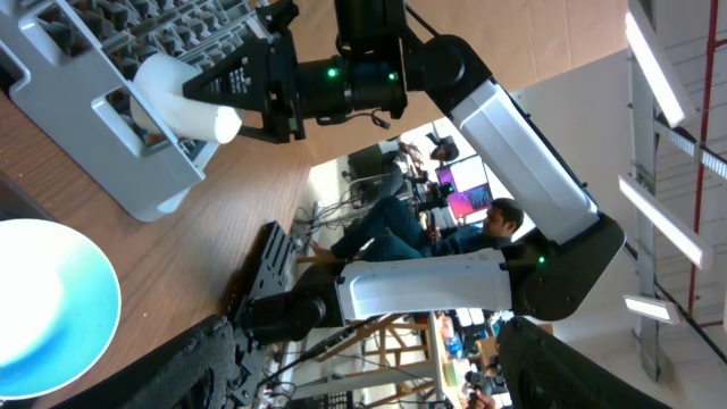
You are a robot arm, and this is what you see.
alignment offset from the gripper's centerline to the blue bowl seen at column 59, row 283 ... 0.25 meters left, 0.12 meters down
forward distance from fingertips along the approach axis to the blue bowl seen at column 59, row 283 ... 0.17 meters
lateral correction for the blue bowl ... left
